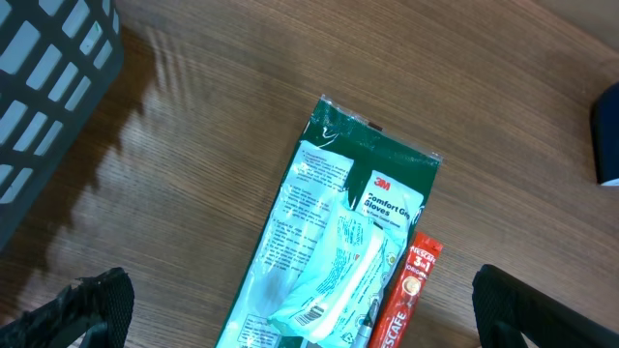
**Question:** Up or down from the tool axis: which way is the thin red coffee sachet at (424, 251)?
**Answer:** down

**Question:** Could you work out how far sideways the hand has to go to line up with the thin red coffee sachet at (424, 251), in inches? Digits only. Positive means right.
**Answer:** 4.4

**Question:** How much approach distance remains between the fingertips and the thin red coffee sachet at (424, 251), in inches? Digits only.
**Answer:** 6.7

